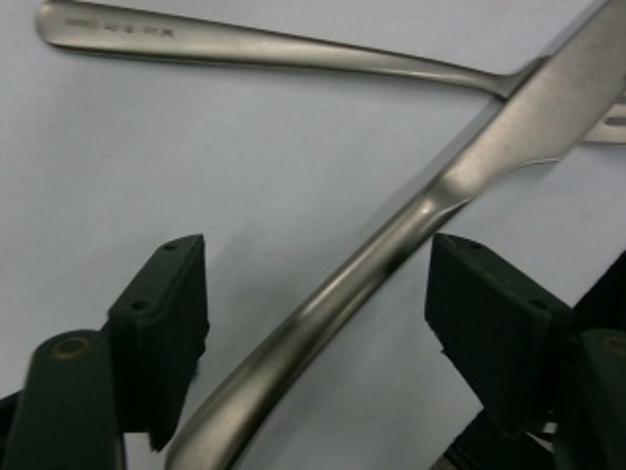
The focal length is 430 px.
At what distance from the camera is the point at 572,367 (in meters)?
0.07

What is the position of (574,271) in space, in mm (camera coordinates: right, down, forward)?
(76, 11, 128)

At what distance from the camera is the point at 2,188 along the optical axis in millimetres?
114

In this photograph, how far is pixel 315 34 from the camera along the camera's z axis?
0.389ft

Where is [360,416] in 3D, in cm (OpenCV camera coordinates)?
(1.4, 5.3, 12.5)

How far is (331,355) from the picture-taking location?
0.406 feet

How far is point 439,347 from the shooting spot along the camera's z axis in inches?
4.96

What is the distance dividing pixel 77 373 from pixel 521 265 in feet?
0.38

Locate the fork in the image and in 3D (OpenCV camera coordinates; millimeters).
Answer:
[280, 46], at (-9, -52, 116)

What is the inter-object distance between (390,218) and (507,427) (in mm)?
62

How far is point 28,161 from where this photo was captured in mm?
114

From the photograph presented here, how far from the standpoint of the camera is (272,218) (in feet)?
0.40

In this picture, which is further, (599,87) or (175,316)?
(599,87)

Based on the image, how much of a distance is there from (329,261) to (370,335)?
25 mm

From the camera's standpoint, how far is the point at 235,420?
0.12m

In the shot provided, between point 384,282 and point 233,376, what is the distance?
5.1cm

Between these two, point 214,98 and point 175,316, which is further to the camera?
point 214,98
